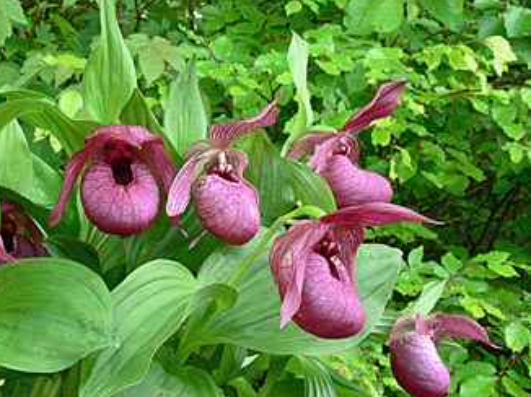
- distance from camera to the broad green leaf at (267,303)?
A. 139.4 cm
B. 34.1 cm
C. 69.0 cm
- C.
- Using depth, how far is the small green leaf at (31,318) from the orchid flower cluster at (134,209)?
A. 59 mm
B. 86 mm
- B.
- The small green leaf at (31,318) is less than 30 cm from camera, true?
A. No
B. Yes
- A.
